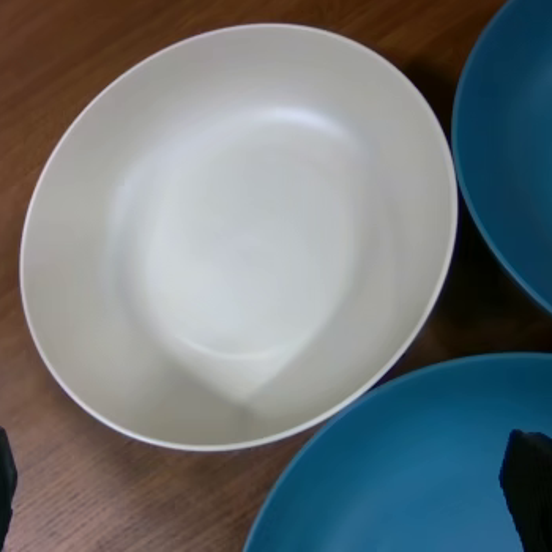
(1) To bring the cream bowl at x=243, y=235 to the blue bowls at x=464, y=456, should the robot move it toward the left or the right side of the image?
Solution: right
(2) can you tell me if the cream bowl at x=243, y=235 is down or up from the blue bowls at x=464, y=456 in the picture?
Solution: up
